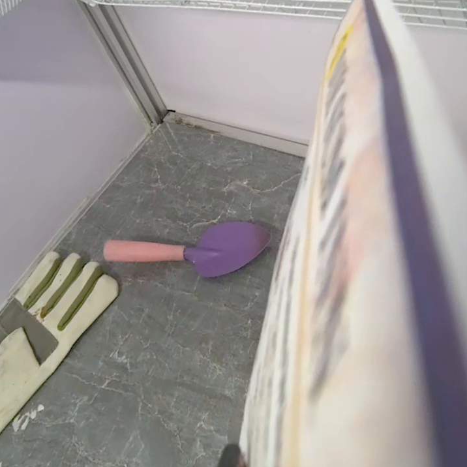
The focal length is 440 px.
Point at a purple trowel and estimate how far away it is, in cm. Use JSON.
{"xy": [232, 243], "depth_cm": 53.0}
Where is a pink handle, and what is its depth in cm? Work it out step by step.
Pixel: (119, 248)
Edges: (104, 251), (184, 251)
Size in the image = 184 - 104 = 80 px
Actual size ~ 10.1 cm
Depth = focal length * actual size / size in the image = 440 * 10.1 / 80 = 55.5 cm
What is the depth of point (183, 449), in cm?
41.2
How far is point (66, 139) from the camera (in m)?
0.66
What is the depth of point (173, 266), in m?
0.54
